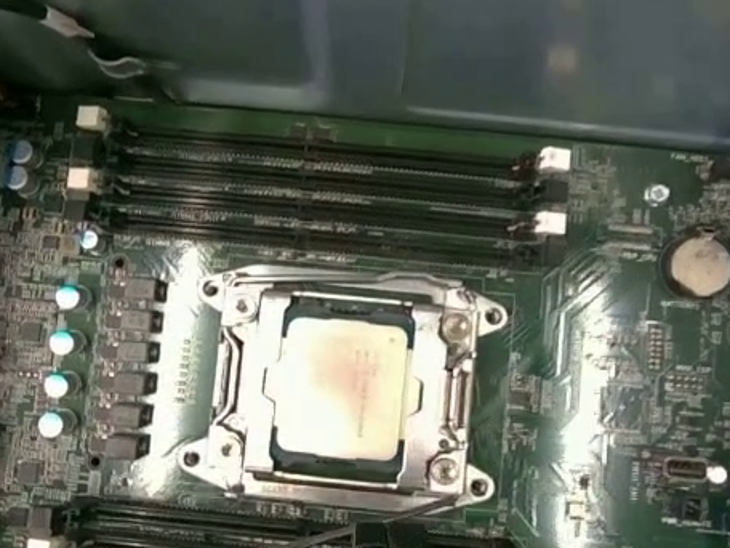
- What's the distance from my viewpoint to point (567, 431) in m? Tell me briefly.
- Maybe 0.211 metres.
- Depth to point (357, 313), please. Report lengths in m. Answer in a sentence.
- The depth is 0.212 metres.
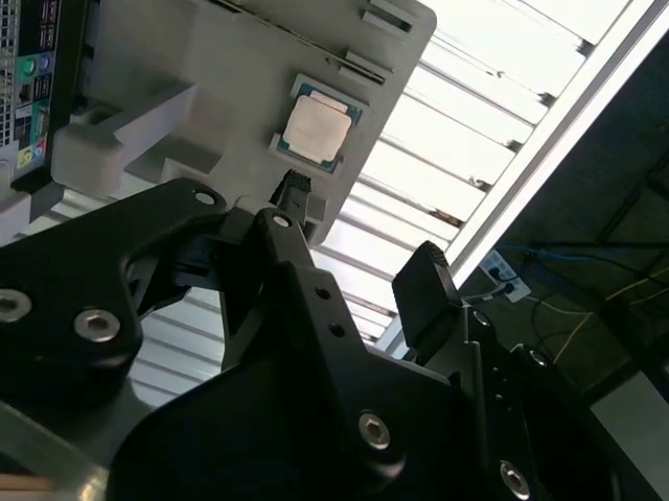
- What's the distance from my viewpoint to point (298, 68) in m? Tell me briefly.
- Maybe 0.300 metres.
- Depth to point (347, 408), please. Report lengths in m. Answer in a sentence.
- The depth is 0.064 metres.
